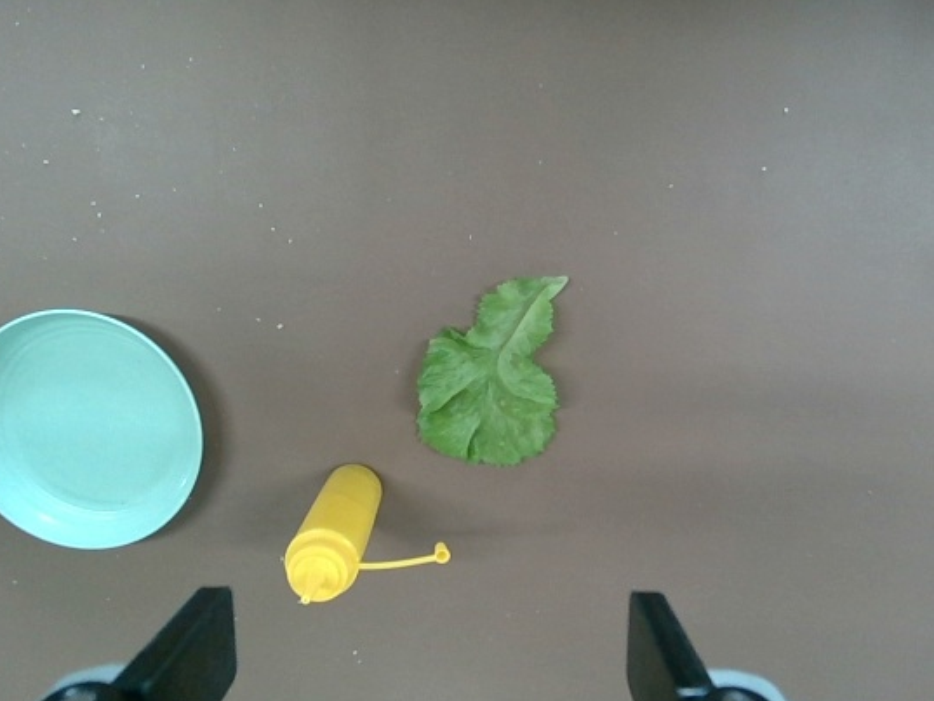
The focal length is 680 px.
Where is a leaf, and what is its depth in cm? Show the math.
Position in the image: (487, 399)
Edge pixels: (482, 462), (495, 290)
Apparent size = √((495 − 482)² + (462 − 290)²) = 172 px
Physical size ≈ 14.1 cm
Depth = focal length × physical size ÷ apparent size = 680 × 14.1 ÷ 172 = 55.7 cm
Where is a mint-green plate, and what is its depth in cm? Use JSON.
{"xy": [73, 413], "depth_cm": 55.2}
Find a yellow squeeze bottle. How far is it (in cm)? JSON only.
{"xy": [326, 552], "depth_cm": 42.0}
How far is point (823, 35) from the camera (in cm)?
50.1
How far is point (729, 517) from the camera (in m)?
0.57
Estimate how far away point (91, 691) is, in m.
0.11
